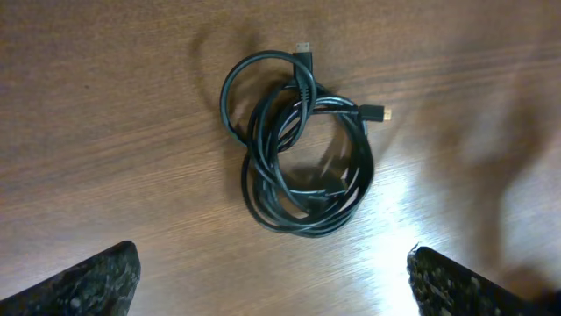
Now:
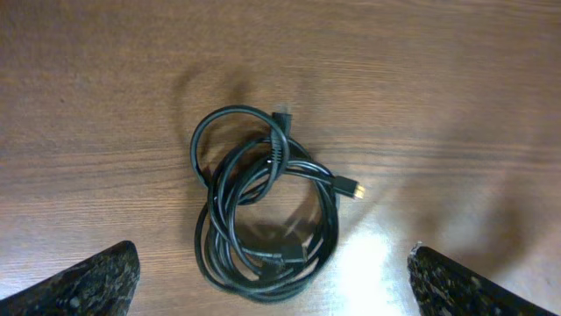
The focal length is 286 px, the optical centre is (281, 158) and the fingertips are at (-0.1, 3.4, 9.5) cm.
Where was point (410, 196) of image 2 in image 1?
[430, 115]
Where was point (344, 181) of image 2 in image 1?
[371, 108]
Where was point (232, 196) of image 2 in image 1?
[271, 143]
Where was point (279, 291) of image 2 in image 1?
[329, 223]
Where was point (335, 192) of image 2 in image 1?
[363, 122]
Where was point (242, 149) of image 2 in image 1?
[269, 98]
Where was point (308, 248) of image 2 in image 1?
[347, 180]
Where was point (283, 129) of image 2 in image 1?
[308, 66]
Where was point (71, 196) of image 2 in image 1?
[118, 176]
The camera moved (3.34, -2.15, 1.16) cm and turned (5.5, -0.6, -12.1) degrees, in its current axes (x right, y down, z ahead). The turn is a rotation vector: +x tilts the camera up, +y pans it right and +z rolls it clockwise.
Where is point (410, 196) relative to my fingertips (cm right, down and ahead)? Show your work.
Same point in image 1: (430, 115)
Lens distortion: small
Corrected for the turn = (430, 115) rotated by (-5.5, 0.6, 12.1) degrees = (436, 175)
Parallax in x = 436 - 410 = 26 px
Pixels from centre = 436 - 281 = 155 px
Depth = (focal length × move right - pixels from centre × move ahead) / parallax = (286 × 3.34 - 155 × 1.16) / 26 = (955.24 - 179.8) / 26 = 775.44 / 26 = 29.8 cm
Right of the camera ≈ 13.6 cm
Down from the camera ≈ 3.9 cm
From the fingertips = (right, down, depth) - fingertips = (13.6, 3.9, 29.8) - (-0.1, 3.4, 9.5) = (13.7, 0.5, 20.3) cm
Between the fingers? no
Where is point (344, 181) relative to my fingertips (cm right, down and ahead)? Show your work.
Same point in image 1: (371, 108)
Lens distortion: small
Corrected for the turn = (371, 108) rotated by (-5.5, 0.6, 12.1) degrees = (379, 156)
Parallax in x = 379 - 344 = 35 px
Pixels from centre = 379 - 281 = 98 px
Depth = (focal length × move right - pixels from centre × move ahead) / parallax = (286 × 3.34 - 98 × 1.16) / 35 = (955.24 - 113.68) / 35 = 841.56 / 35 = 24.0 cm
Right of the camera = (x - centre x) × depth / focal length = (344 - 281) × 24.0 / 286 = 5.3 cm
Down from the camera = (y - centre y) × depth / focal length = (181 - 158) × 24.0 / 286 = 1.9 cm
From the fingertips = (right, down, depth) - fingertips = (5.3, 1.9, 24.0) - (-0.1, 3.4, 9.5) = (5.4, -1.5, 14.5) cm
Between the fingers? no
